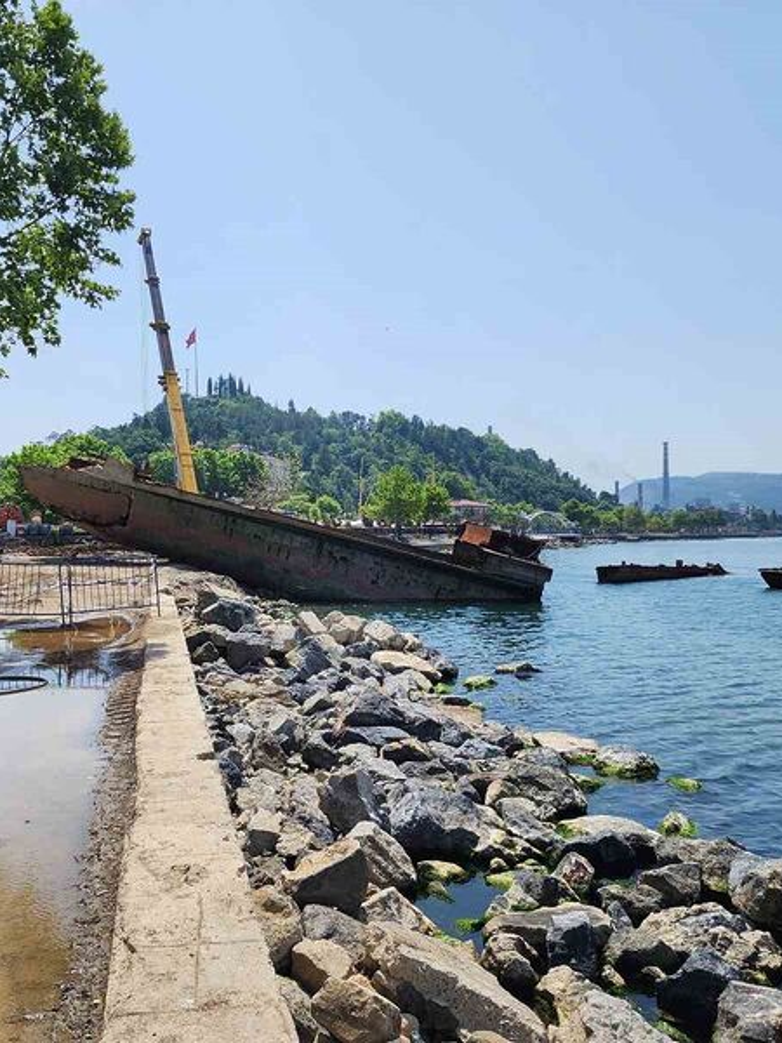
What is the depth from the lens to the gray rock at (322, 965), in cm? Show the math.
Edge pixels: (290, 965), (355, 965)
Physical span across the view ≈ 33.2 cm
Span in pixels = 355 − 290 = 65 px
Focal length ≈ 810 px
Distance from the camera = focal length × physical span ÷ span in pixels = 810 × 33.2 ÷ 65 = 413.7 cm
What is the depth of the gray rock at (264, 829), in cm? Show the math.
Edge pixels: (262, 808), (262, 855)
Physical span across the view ≈ 34.2 cm
Span in pixels = 855 − 808 = 47 px
Distance from the camera = focal length × physical span ÷ span in pixels = 810 × 34.2 ÷ 47 = 589.4 cm
